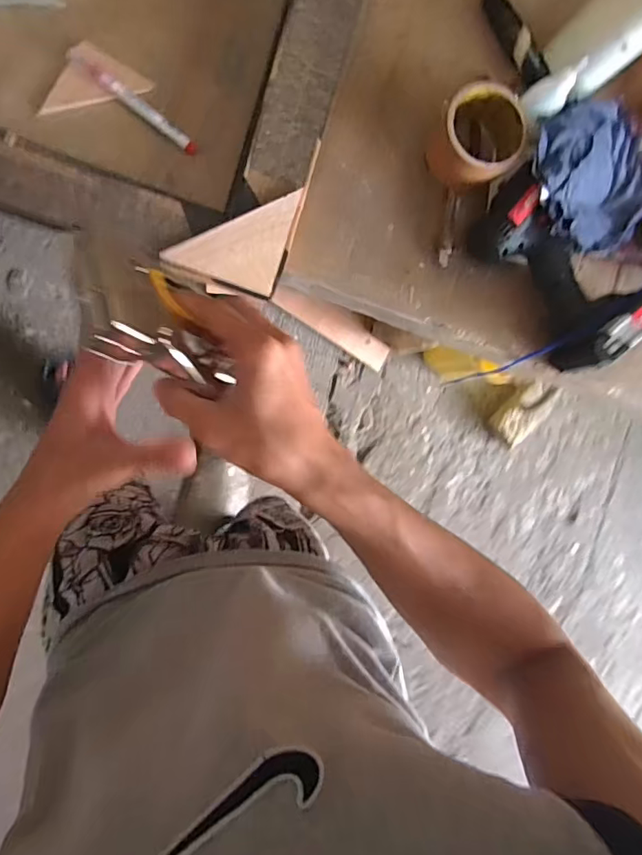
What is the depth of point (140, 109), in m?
0.511
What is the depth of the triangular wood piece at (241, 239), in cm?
50.4
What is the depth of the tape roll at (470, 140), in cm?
55.0
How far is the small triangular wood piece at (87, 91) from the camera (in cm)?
51.4
